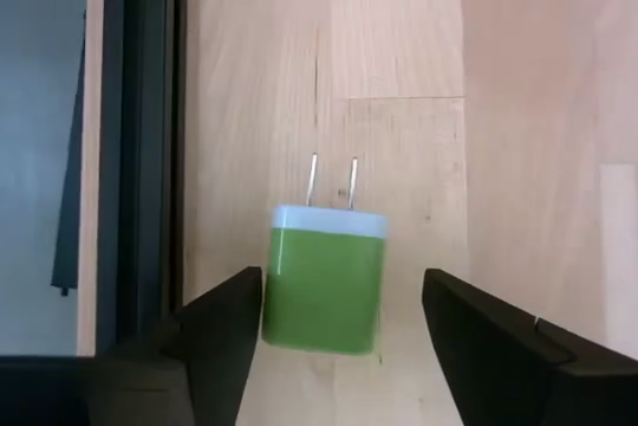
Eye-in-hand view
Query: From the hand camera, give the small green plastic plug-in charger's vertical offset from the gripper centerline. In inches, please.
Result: 0.2 in up
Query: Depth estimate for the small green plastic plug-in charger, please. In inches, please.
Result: 4.0 in
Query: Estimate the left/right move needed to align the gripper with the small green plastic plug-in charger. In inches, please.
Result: 0.2 in left
